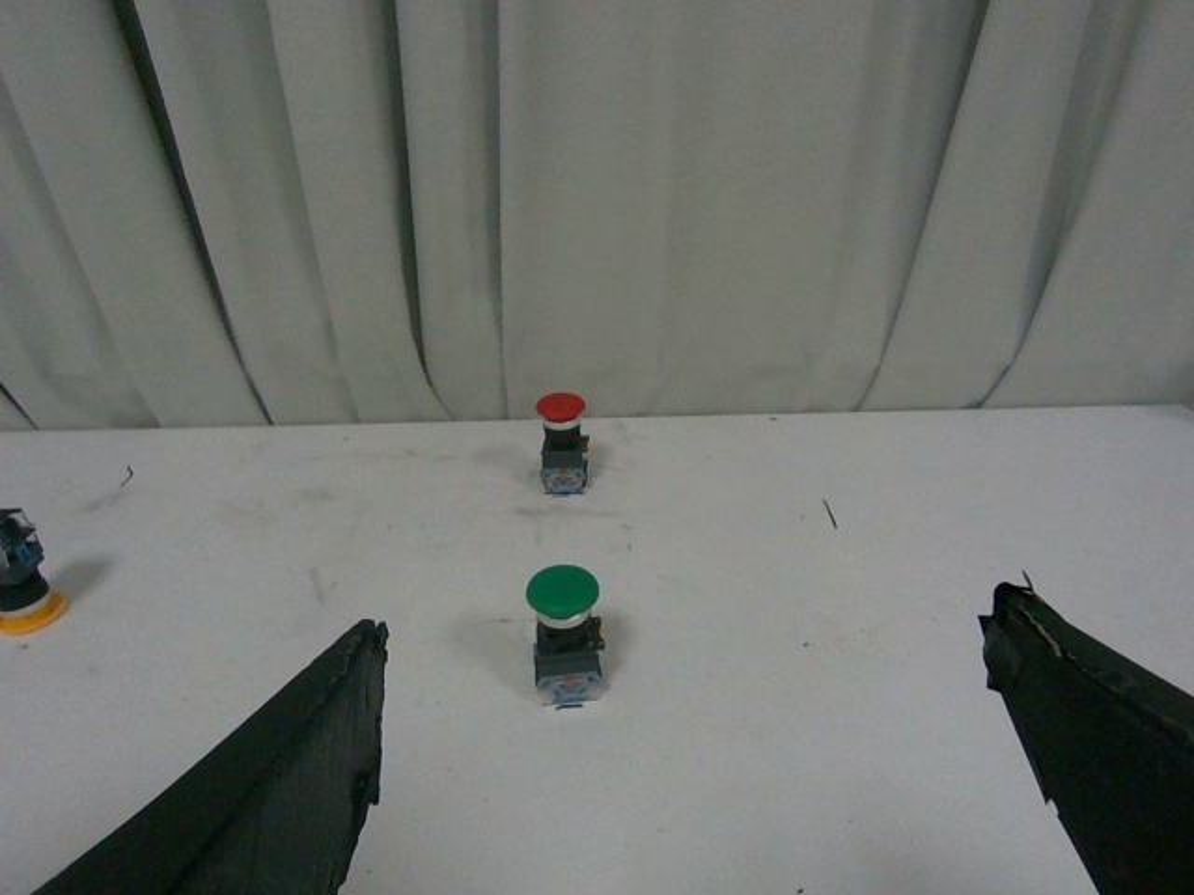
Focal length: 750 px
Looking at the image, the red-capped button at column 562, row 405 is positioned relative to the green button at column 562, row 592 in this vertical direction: up.
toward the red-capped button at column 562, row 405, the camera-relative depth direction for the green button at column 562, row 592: farther
